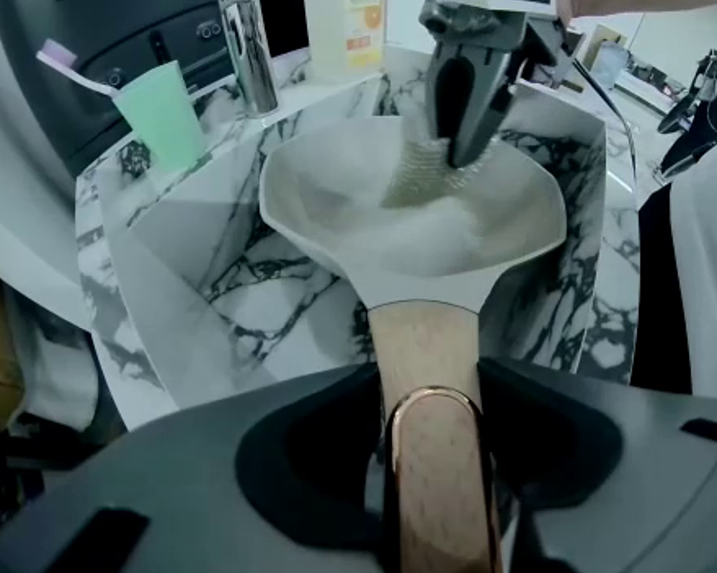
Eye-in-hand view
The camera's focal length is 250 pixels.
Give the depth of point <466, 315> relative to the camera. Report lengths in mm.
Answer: In camera coordinates, point <466, 315> has a depth of 107 millimetres.
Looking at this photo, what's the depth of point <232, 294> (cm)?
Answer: The z-distance from the camera to point <232, 294> is 31.0 centimetres.
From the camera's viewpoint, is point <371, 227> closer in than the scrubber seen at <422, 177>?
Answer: no
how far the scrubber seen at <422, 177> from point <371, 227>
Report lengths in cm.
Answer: distance from the scrubber seen at <422, 177> to point <371, 227> is roughly 11.9 centimetres
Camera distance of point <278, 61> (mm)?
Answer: The range from the camera to point <278, 61> is 260 millimetres.
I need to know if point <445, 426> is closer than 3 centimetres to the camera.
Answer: no
